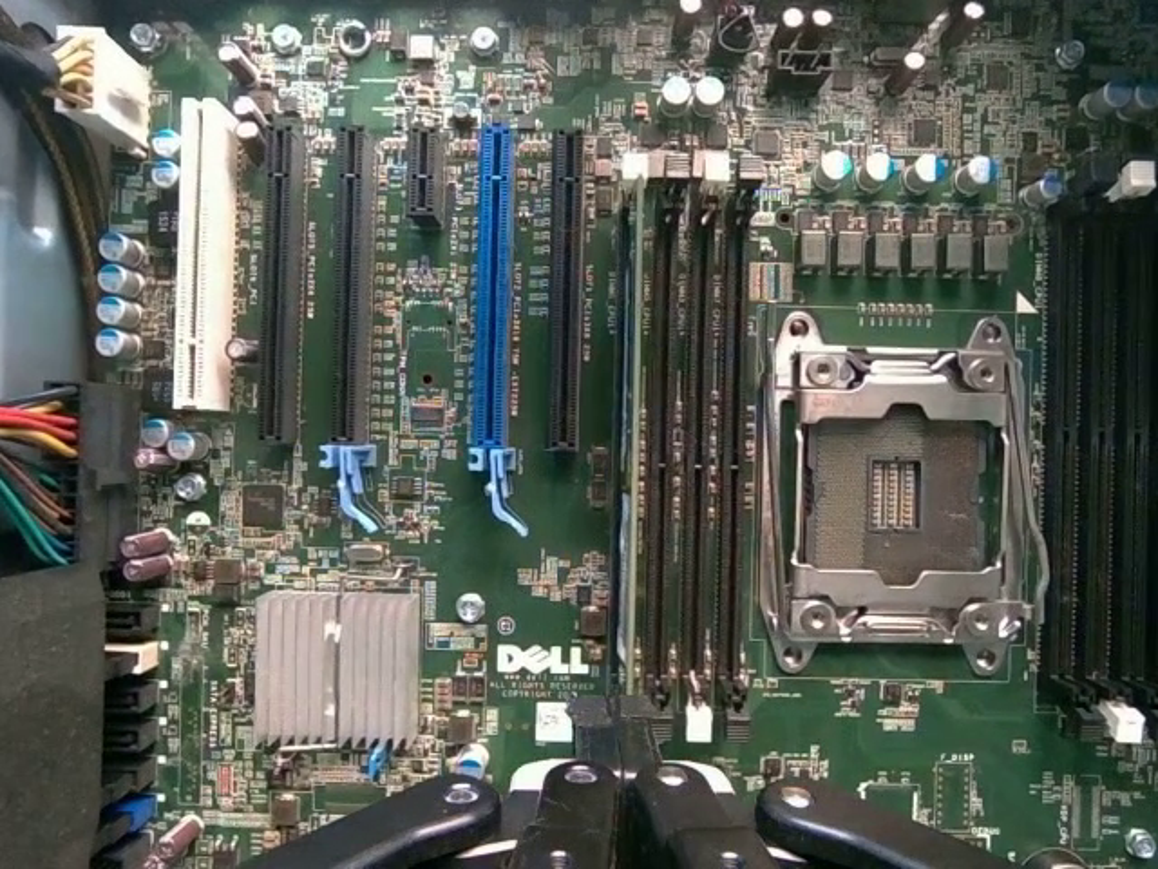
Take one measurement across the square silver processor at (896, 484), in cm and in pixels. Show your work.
Real size ≈ 8.4 cm
Endpoints: (893, 643), (899, 348)
Size in the image = sqrt((899 - 893)^2 + (643 - 348)^2) = 295 px
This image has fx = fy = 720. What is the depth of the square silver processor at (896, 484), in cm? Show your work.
Distance from the camera = focal length * real size / size in the image = 720 * 8.4 / 295 = 20.5 cm
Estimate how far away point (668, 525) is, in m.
0.20
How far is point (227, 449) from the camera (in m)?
0.21
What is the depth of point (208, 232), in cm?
19.8
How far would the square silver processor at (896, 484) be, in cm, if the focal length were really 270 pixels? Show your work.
Distance from the camera = focal length * real size / size in the image = 270 * 8.4 / 295 = 7.7 cm
